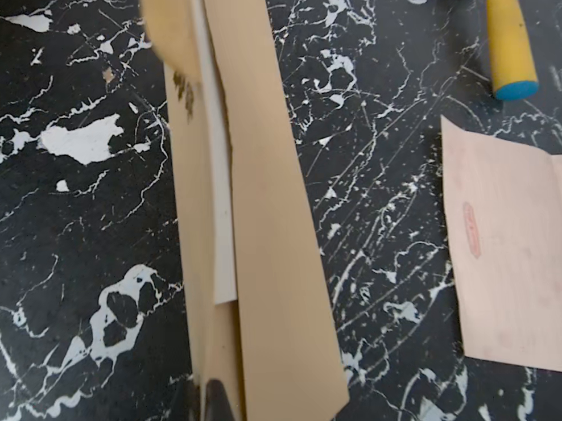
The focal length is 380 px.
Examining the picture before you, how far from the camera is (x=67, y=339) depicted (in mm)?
151

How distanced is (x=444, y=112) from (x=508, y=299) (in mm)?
120

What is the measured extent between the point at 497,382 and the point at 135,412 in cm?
19.3

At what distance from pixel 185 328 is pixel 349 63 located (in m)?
0.197

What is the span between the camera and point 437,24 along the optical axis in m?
0.328

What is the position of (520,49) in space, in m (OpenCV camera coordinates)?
(0.168, -0.110, 0.310)

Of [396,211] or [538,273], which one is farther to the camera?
[538,273]

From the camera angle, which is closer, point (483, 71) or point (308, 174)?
point (308, 174)

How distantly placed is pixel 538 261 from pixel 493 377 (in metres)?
0.084

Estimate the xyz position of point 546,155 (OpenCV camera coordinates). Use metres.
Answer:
(0.189, -0.040, 0.325)

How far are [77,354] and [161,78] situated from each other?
0.139 meters

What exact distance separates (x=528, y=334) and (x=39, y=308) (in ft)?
0.873

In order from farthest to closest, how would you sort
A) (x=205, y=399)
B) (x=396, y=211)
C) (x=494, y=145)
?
(x=494, y=145)
(x=396, y=211)
(x=205, y=399)

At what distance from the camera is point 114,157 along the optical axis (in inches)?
7.13

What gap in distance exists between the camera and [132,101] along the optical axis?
194 mm

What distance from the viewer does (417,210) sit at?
256 mm

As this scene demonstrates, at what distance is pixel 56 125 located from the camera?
0.172 metres

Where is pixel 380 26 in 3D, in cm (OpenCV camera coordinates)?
(7.1, -13.0, 29.9)

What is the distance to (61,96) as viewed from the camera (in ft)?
0.582

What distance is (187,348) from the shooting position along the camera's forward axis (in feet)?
0.568

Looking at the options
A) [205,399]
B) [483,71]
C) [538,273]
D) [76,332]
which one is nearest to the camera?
[205,399]

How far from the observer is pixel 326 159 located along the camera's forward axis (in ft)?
0.781
